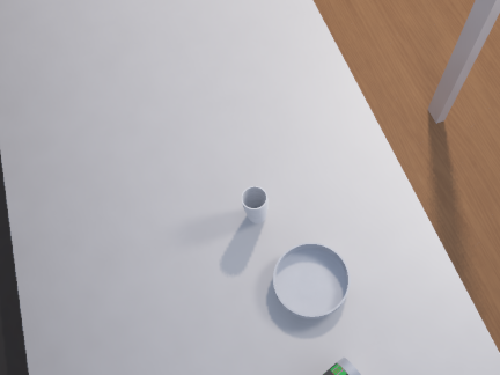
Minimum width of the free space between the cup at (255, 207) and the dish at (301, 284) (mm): 79
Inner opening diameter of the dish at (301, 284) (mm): 131
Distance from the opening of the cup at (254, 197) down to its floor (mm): 70
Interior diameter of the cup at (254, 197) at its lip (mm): 43
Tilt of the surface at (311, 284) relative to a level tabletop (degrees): 0
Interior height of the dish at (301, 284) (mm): 21
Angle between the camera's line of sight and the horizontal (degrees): 61
